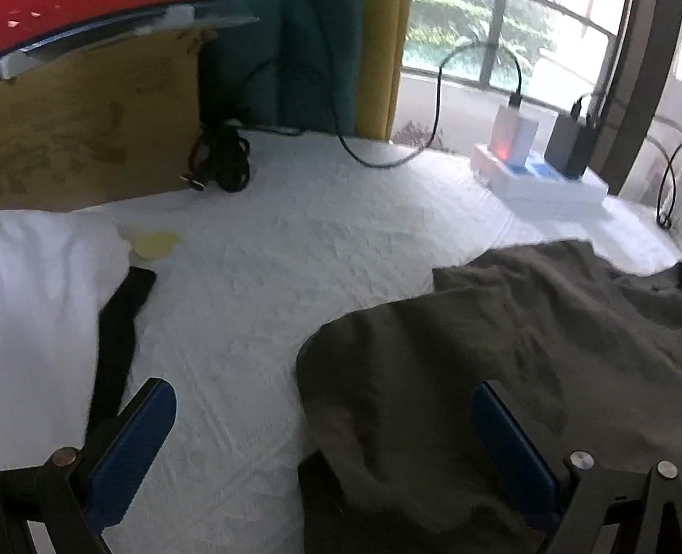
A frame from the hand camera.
### Report the depth value at the spot at pixel (47, 317).
a) 128 mm
b) 184 mm
a)

### Tell me how far into the scene the spot at pixel (317, 542) sits, measured from the camera.
a) 64 mm
b) 191 mm
c) 111 mm
c)

### How far does the camera sit from the spot at pixel (447, 23)?
a) 2198 mm
b) 588 mm
c) 913 mm
d) 1416 mm
d)

### which one is more distant the spot at pixel (367, 81) or the spot at pixel (120, 229)
a) the spot at pixel (367, 81)
b) the spot at pixel (120, 229)
a)

### How far is the spot at pixel (341, 252) from where the picture was taken?
a) 159 mm
b) 233 mm
b)

### Please determine how far apart the spot at pixel (341, 252) and the spot at pixel (447, 23) are.
a) 1845 mm
b) 3861 mm
a)

### At what distance from the camera does the spot at pixel (475, 178) appear?
a) 668 mm
b) 339 mm
c) 476 mm
d) 241 mm
b)

